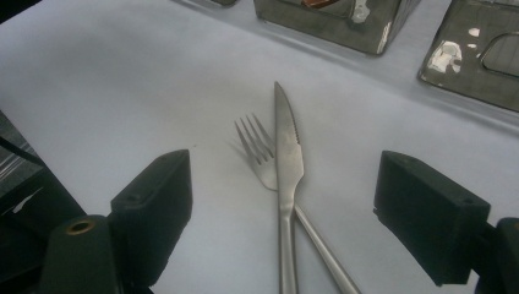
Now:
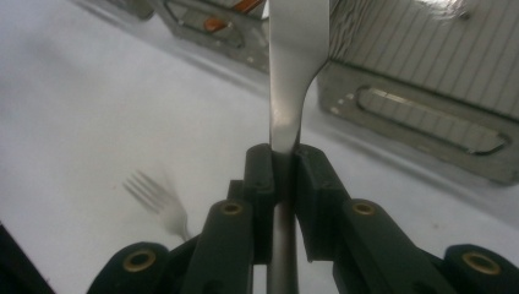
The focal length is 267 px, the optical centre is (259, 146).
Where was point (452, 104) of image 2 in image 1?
out of view
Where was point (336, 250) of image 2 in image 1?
on the gripper
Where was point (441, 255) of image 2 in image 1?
out of view
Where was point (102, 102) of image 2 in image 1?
[181, 69]
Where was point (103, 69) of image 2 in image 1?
[182, 43]
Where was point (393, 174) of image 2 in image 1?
[512, 140]
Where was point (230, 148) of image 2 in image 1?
[328, 113]
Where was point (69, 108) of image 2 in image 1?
[143, 74]
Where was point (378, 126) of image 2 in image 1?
[493, 92]
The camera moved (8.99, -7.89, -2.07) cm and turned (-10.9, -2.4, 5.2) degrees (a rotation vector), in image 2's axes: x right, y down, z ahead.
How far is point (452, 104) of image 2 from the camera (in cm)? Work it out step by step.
In image 1: out of view, so can't triangulate
Depth by eye ≈ 13.7 cm
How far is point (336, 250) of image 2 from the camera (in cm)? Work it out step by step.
In image 1: it moves with the camera, so can't triangulate
Depth by eye ≈ 7.0 cm
